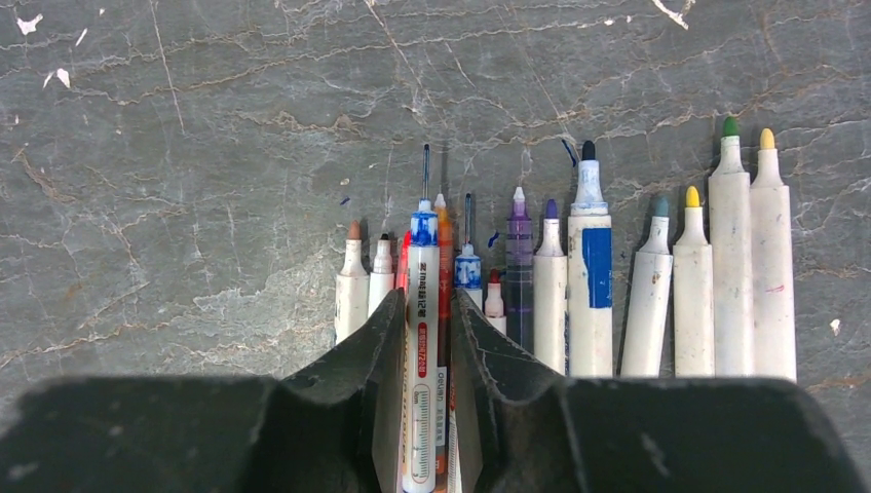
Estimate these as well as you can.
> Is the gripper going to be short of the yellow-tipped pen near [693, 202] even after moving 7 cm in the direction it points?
no
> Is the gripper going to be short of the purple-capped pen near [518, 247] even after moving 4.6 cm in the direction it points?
no
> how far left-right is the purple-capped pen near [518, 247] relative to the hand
right 32 mm
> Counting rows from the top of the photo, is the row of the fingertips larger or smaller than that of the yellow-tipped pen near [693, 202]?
larger
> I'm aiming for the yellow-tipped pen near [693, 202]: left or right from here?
right
